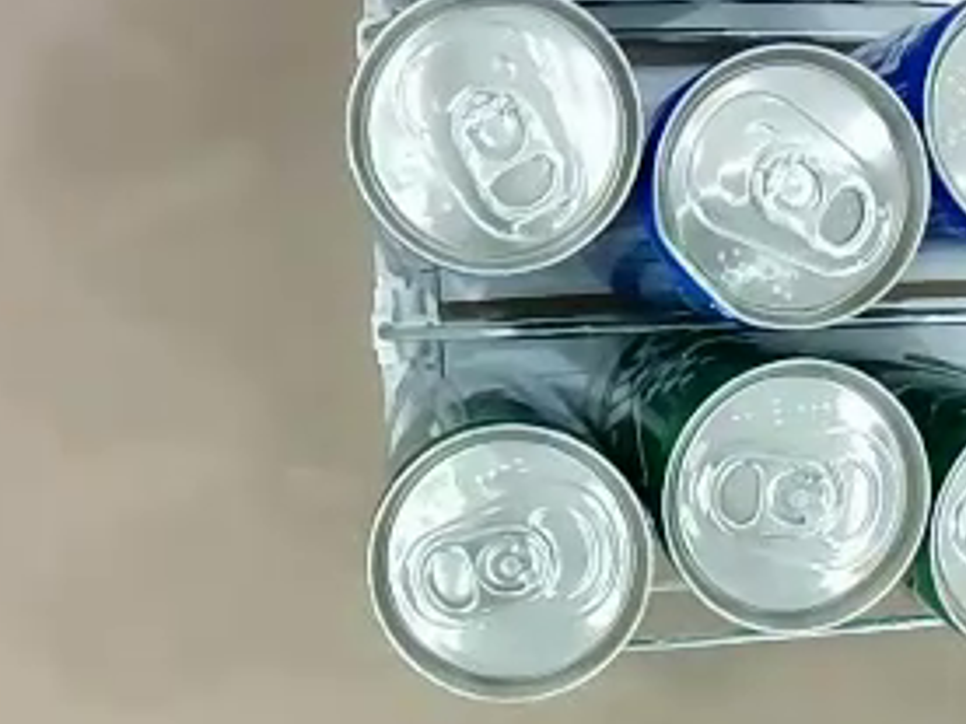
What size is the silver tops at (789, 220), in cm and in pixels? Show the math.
True size ~ 5.1 cm
Edges: (789, 47), (789, 327)
Apparent size = 327 - 47 = 280 px
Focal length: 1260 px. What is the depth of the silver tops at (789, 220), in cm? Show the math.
Distance from the camera = focal length * true size / apparent size = 1260 * 5.1 / 280 = 22.9 cm
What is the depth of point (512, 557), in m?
0.222
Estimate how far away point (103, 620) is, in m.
0.364
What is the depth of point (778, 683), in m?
0.384
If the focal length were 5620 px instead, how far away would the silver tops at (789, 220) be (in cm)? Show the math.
Distance from the camera = focal length * true size / apparent size = 5620 * 5.1 / 280 = 102.4 cm
